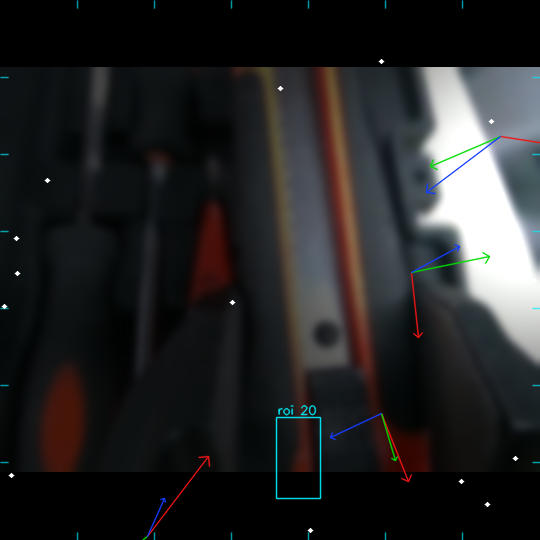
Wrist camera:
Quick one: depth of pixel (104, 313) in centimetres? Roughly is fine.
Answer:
14
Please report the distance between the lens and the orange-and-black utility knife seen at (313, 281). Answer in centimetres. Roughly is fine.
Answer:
11
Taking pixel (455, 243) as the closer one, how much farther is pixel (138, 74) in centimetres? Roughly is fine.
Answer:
4
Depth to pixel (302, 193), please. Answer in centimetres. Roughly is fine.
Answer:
12
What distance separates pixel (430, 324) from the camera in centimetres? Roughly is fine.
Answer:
9
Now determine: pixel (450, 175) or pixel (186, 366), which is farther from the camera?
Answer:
pixel (450, 175)
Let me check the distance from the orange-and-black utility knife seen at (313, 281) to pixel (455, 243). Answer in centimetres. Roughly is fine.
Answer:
5
